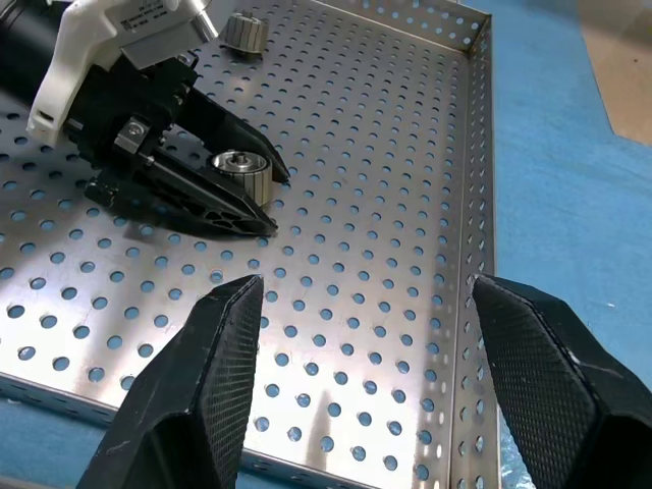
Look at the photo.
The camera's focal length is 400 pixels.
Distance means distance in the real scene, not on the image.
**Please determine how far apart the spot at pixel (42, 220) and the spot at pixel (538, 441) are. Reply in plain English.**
~0.218 m

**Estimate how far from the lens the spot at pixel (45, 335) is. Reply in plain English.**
I'd say 0.164 m.

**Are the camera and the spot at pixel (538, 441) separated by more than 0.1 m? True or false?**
false

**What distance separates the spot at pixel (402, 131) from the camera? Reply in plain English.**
Its depth is about 0.291 m.

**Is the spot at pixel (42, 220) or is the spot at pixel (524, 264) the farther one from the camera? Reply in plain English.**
It's the spot at pixel (524, 264).

